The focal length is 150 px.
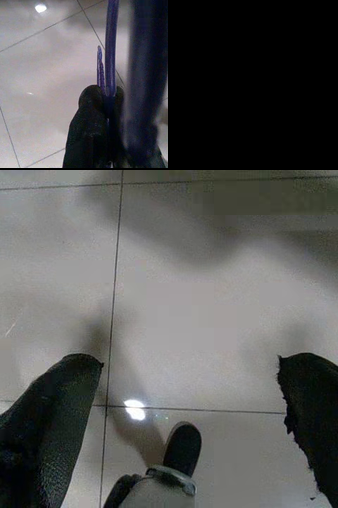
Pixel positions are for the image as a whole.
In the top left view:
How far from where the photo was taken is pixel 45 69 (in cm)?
73.1

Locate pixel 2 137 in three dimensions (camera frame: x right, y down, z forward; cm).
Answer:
(-37.4, 24.6, 70.2)

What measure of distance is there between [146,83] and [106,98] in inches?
0.97

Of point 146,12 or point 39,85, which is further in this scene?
point 39,85

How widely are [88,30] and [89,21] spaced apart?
5.6 centimetres

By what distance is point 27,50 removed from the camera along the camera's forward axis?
772mm

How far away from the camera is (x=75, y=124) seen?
0.209 ft

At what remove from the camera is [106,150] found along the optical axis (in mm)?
61

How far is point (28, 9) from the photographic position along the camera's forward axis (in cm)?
83.2

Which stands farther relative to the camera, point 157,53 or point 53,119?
point 53,119

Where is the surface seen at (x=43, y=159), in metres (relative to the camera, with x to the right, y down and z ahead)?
(-0.175, 0.324, 0.647)

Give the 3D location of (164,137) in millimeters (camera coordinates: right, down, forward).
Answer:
(328, 220, 593)

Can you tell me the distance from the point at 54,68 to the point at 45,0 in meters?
0.401

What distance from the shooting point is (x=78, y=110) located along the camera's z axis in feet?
0.233

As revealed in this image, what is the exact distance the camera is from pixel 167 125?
23.56 inches

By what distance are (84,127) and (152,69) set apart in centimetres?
5.0

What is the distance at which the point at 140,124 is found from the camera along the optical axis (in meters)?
0.076

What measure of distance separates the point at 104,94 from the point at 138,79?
0.85 inches

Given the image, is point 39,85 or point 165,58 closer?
point 165,58

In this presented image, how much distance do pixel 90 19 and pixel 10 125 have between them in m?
0.636

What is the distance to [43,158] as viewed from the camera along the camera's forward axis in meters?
0.648
